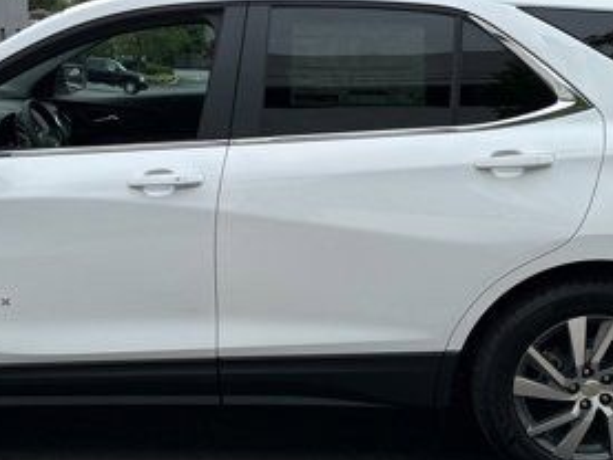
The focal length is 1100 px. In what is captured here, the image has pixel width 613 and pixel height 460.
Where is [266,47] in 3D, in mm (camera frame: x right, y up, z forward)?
(-141, 642, 3863)

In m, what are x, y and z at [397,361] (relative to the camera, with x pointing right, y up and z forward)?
(0.31, -0.45, 3.85)

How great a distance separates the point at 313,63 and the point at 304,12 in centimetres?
19

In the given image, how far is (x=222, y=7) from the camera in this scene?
12.8ft

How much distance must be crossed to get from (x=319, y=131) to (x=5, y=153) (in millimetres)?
1092

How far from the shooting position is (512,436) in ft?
12.9

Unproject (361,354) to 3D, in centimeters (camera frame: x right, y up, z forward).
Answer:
(19, -43, 384)

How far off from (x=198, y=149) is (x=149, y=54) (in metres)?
0.47

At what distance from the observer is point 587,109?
3848mm

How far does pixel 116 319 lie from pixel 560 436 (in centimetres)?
162

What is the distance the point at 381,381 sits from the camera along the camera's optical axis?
386 centimetres

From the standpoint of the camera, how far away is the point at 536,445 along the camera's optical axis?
12.9 ft

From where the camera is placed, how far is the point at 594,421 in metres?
3.96

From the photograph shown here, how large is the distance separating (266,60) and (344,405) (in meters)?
1.24

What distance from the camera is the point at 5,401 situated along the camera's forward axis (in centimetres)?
385

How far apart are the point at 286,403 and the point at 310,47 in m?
1.25

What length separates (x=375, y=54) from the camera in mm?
3864

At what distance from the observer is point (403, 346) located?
151 inches
